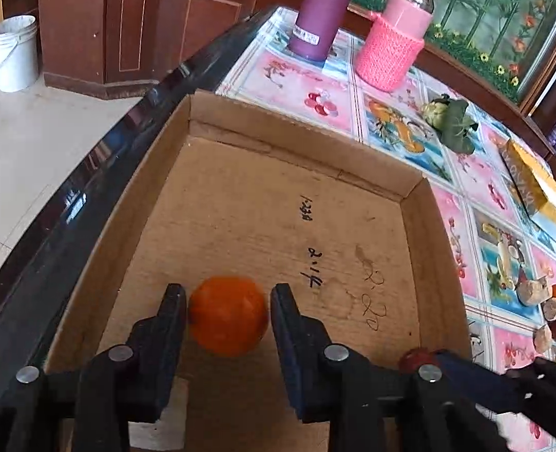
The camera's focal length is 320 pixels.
farther item, the shallow cardboard box at [282, 224] vs the spot at [257, 395]: The shallow cardboard box at [282, 224].
farther item, the spot at [486, 106] vs the spot at [243, 336]: The spot at [486, 106].
farther item, the spot at [5, 364] vs the spot at [333, 210]: The spot at [333, 210].
farther item, the spot at [202, 208] vs the spot at [2, 50]: The spot at [2, 50].
real distance the spot at [486, 106] to the spot at [333, 210]: 1443 mm.
dist the shallow cardboard box at [282, 224] to the spot at [243, 336]: 108 mm.
the spot at [5, 364] ↔ the spot at [202, 208] distance: 149 mm.
